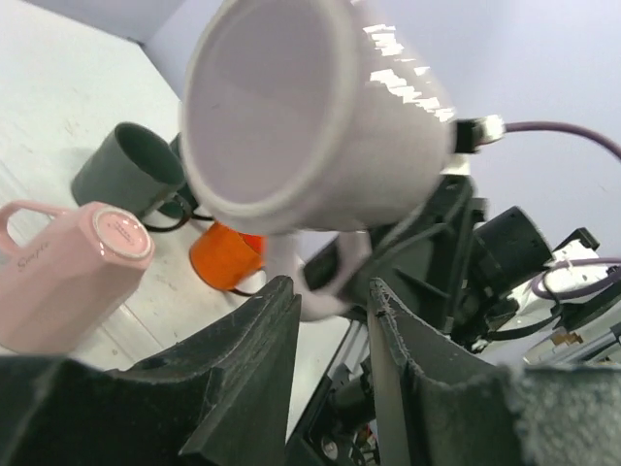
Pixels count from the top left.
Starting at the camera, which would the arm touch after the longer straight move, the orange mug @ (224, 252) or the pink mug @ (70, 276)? the orange mug
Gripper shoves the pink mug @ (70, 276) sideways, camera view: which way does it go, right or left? left
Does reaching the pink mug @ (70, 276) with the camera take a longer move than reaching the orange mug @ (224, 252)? no
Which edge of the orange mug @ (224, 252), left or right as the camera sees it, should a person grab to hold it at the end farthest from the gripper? left
